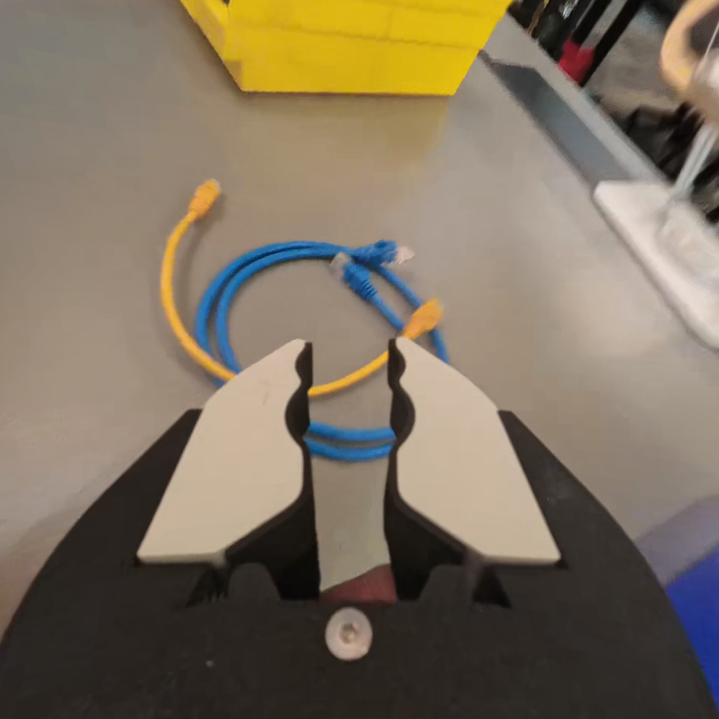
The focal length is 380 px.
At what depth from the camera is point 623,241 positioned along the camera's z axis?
1.398 feet

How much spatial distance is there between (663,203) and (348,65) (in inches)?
16.84

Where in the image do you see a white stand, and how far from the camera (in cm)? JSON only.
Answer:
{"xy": [692, 272], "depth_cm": 42.8}

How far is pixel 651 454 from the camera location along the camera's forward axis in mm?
284

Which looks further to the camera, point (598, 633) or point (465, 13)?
point (465, 13)

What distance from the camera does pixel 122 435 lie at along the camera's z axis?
178mm

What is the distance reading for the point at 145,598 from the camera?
0.055 metres

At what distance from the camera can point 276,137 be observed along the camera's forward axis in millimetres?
327

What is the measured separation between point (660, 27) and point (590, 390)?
6.134 m

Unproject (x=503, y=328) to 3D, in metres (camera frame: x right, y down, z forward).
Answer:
(0.112, -0.024, 0.299)

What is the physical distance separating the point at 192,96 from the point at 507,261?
0.301 metres

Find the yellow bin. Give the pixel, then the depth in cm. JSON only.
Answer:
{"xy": [341, 33], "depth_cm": 33.4}

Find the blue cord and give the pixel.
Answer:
[271, 258]

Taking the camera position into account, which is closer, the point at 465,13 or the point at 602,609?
the point at 602,609

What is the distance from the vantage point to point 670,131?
7.872 ft

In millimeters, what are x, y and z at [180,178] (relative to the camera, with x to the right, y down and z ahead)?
(-127, -128, 270)

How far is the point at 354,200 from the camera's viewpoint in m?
0.318

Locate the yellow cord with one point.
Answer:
[168, 291]

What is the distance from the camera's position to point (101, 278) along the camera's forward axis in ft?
0.701

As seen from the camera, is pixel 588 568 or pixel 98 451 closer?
pixel 588 568

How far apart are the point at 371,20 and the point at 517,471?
0.409m
